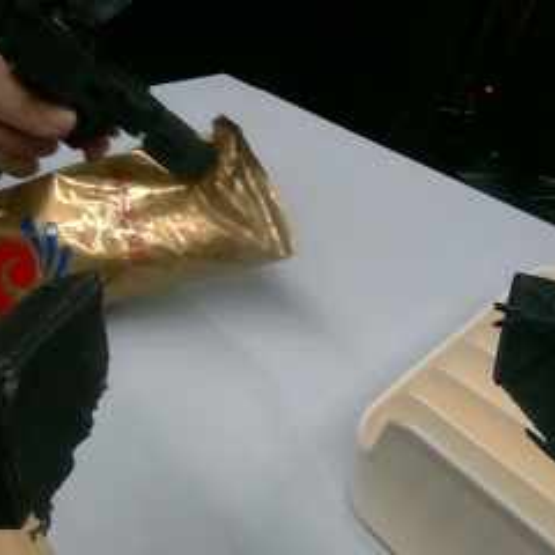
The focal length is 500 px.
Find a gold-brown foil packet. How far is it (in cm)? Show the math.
Position in the image: (102, 216)
Edge pixels: (102, 158), (137, 292)
Size in pixels = √((137 − 102)² + (292 − 158)²) = 138 px
Real size ≈ 8.4 cm
Depth = focal length × real size / size in pixels = 500 × 8.4 / 138 = 30.4 cm
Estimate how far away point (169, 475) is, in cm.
24.8
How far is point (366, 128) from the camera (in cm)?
171.7
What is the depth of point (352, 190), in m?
0.50
